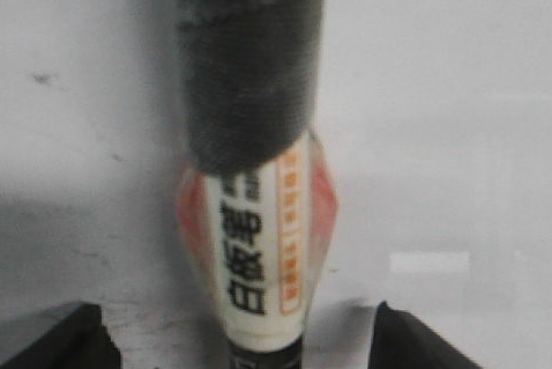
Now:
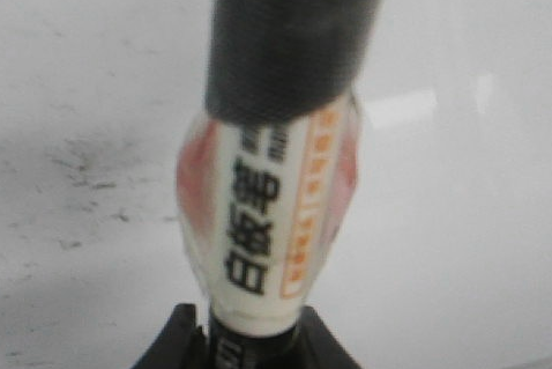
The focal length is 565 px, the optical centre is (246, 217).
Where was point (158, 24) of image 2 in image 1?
hidden
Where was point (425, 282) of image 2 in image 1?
out of view
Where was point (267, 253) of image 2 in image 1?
moved
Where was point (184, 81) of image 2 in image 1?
hidden
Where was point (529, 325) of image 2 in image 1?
out of view
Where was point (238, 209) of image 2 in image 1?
moved
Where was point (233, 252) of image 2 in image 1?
on the gripper
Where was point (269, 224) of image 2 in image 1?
moved
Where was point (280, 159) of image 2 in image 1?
moved
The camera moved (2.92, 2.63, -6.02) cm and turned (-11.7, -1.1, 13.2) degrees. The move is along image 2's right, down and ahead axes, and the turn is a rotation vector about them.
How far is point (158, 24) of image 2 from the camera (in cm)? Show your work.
Same point in image 1: hidden, so can't triangulate
Depth by eye ≈ 16.5 cm
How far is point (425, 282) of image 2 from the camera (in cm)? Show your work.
Same point in image 1: out of view, so can't triangulate
Depth by eye ≈ 28.4 cm
